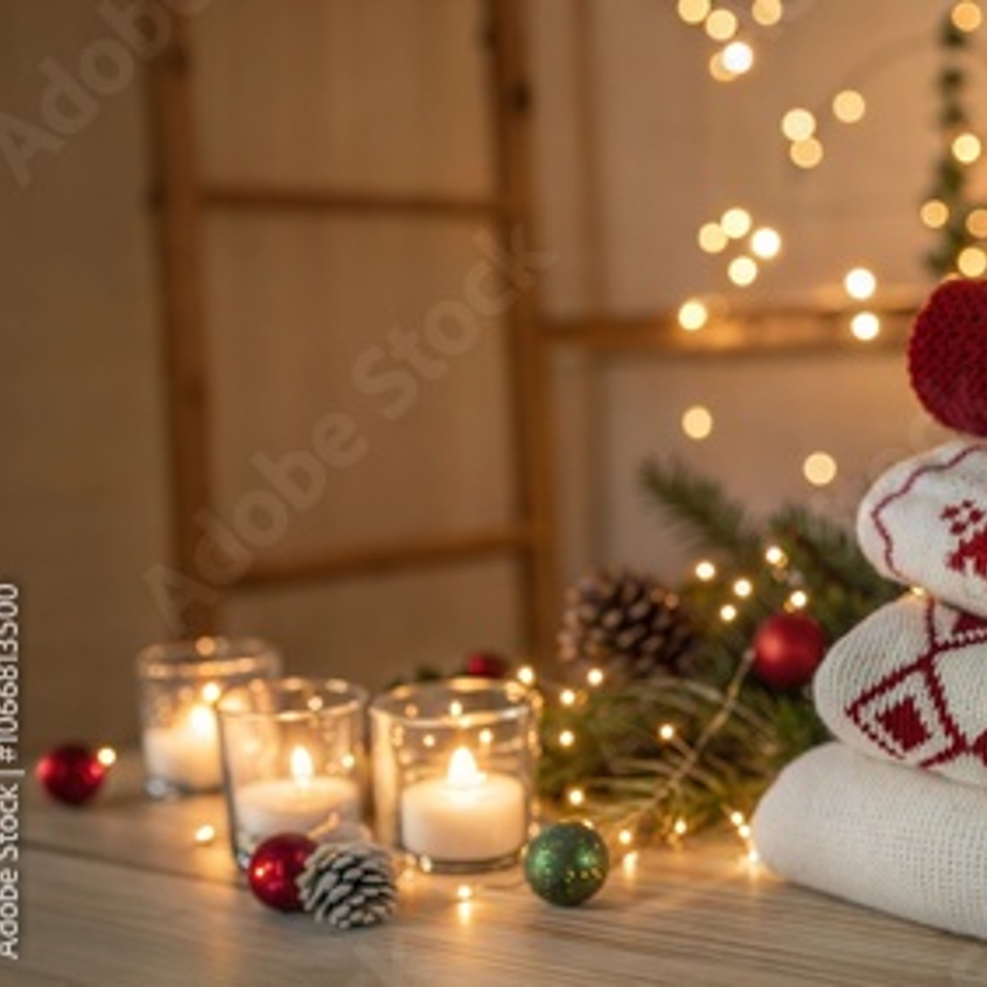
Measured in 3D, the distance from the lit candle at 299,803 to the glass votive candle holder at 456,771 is 70 mm.
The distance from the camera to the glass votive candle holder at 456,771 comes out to 1129 mm.
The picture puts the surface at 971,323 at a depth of 1072 mm.
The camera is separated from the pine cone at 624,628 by 1300 mm.
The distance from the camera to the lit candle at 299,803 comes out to 1142 mm.
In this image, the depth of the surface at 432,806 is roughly 1126 mm.
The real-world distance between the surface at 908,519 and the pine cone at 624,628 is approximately 272 mm.
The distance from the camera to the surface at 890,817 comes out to 1057 mm.
